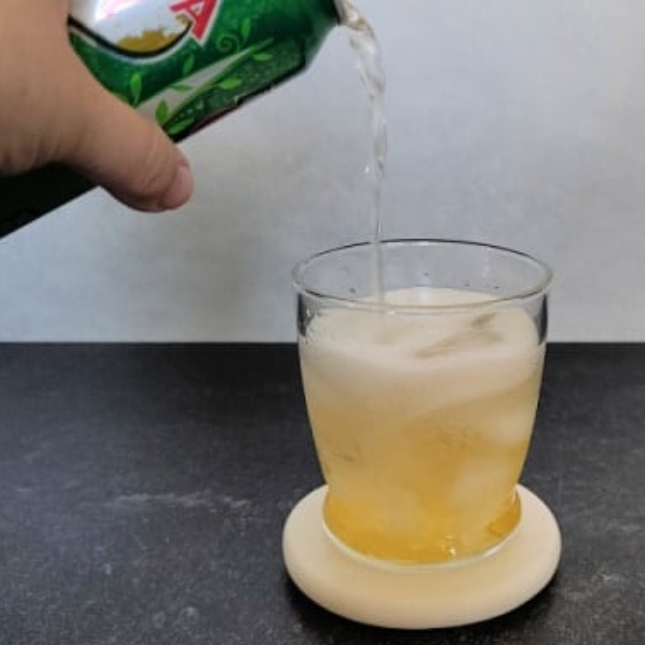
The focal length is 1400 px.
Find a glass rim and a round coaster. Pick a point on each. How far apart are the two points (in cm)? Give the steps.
Glass rim: pixel (424, 309), depth ≈ 45.2 cm
Round coaster: pixel (422, 584), depth ≈ 47.5 cm
Offset in the image plane ≈ 9.2 cm
Depth offset = 47.5 - 45.2 = 2.3 cm
Straight-line distance = √(offset in the image plane² + depth offset²) = √(9.2² + 2.3²) = 9.5 cm
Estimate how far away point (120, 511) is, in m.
0.551
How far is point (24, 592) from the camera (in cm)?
49.1
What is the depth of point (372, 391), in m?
0.458
